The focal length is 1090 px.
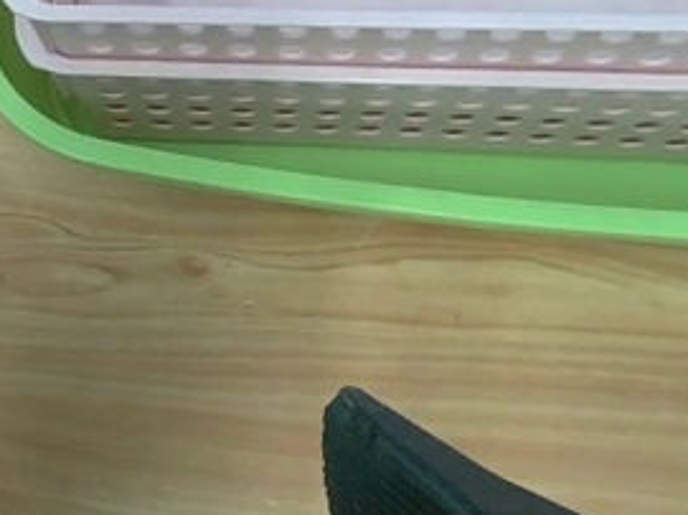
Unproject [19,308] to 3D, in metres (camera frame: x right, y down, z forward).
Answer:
(-0.124, 0.020, 0.404)

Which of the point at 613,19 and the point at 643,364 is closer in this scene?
the point at 613,19

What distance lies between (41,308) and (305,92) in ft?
0.440

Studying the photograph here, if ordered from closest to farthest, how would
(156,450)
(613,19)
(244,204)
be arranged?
(613,19) → (156,450) → (244,204)

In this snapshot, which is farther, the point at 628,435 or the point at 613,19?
the point at 628,435

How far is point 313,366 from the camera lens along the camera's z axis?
0.408 metres

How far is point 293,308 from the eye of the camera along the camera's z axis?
414 millimetres

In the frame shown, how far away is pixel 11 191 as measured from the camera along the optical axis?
417mm

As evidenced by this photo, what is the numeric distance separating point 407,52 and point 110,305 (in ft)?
0.489

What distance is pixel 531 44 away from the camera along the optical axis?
1.098ft

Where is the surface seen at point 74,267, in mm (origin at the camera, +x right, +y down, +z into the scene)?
(-103, 4, 411)

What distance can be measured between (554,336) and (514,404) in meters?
0.029

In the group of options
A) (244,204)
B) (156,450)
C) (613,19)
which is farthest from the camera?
(244,204)

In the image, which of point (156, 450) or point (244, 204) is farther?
point (244, 204)

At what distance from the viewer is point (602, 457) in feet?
1.343

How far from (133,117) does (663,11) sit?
0.188 meters

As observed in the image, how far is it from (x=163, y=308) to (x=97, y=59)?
0.109m

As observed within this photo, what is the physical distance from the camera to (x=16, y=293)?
15.98 inches

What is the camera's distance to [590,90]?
1.159 ft

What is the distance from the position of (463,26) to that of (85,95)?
0.405ft

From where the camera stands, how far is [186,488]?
0.392 meters

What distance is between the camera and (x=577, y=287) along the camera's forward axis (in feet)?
1.394

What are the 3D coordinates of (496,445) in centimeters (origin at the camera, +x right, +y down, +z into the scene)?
(5.0, 6.6, 40.7)
